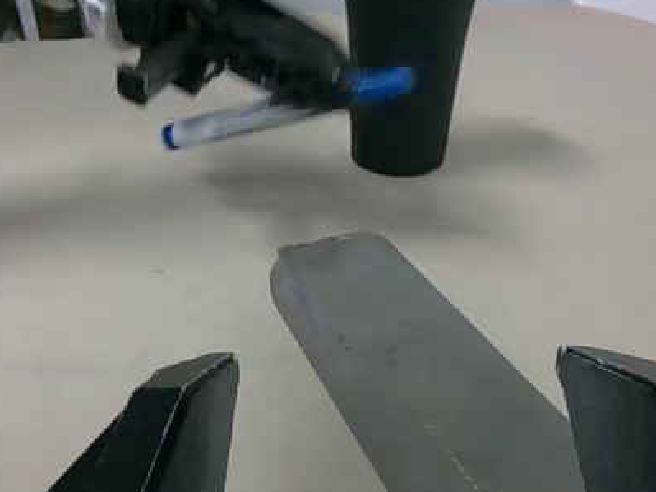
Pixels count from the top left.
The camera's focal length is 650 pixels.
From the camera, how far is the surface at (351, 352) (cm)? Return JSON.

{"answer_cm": 20.7}

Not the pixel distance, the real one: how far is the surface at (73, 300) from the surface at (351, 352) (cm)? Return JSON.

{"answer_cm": 12.8}

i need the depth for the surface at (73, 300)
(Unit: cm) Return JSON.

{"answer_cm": 26.5}

